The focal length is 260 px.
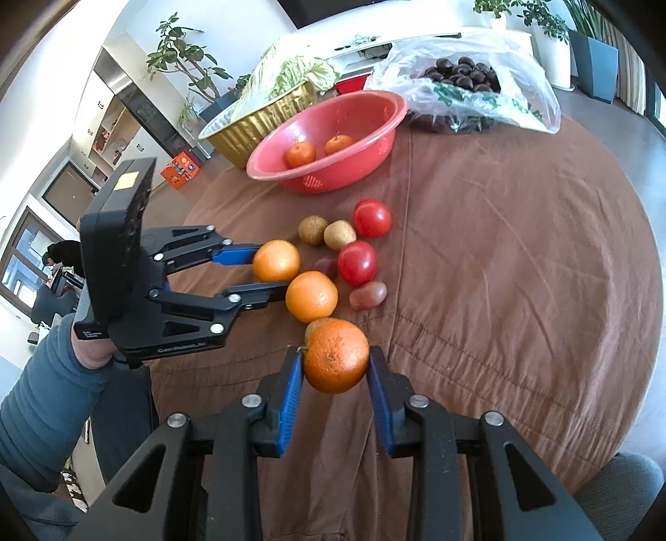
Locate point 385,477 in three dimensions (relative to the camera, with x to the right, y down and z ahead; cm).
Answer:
(2.9, 10.6, 11.3)

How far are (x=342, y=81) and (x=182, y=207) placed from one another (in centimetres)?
179.4

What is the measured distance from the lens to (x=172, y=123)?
79.67 inches

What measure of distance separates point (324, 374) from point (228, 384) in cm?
12.8

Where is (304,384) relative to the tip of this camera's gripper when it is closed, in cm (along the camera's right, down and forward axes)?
(-2.1, 2.9, 3.5)

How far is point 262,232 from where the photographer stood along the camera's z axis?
0.275 meters

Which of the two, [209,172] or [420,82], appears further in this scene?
[209,172]

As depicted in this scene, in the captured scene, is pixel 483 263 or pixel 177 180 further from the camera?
pixel 177 180

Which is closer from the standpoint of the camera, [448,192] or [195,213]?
[448,192]

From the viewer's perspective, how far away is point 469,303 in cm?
14.5

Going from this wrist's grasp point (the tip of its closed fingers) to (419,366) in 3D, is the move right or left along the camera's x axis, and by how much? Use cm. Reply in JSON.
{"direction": "right", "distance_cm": 4.9}

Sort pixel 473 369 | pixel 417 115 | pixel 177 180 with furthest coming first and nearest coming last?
pixel 177 180 > pixel 417 115 > pixel 473 369

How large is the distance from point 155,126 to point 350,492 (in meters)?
3.602

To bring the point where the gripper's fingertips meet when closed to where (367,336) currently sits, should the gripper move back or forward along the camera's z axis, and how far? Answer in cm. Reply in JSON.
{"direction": "forward", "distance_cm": 3.4}

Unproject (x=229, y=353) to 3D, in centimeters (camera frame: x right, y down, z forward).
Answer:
(-9.3, 5.7, 20.8)

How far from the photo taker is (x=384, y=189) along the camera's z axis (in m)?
0.228

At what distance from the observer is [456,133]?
22.8 centimetres

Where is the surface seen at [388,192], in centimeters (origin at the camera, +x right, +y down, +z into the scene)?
(5.1, -9.0, 22.4)

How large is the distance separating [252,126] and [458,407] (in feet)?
1.362

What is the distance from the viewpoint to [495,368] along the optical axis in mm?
119

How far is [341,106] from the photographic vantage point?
0.934ft

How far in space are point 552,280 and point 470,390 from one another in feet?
0.307

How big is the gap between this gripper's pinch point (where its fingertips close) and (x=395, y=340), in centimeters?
4.5

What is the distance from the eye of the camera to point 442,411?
0.230 feet

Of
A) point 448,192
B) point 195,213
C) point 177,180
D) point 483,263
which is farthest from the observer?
point 177,180

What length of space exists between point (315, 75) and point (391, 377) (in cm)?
41.3

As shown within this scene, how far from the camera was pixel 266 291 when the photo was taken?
0.600ft
